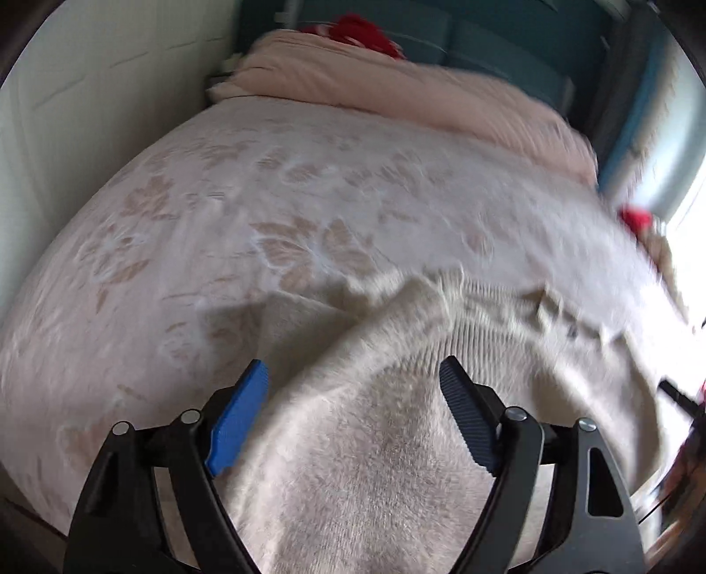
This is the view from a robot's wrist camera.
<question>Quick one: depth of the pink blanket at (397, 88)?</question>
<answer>25.3 in from the camera.</answer>
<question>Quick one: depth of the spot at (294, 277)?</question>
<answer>10.1 in from the camera.</answer>
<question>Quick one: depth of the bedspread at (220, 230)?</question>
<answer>11.0 in from the camera.</answer>
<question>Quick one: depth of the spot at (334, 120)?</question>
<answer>22.8 in from the camera.</answer>
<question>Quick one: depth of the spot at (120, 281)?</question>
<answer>8.2 in from the camera.</answer>
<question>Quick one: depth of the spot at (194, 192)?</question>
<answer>12.3 in from the camera.</answer>
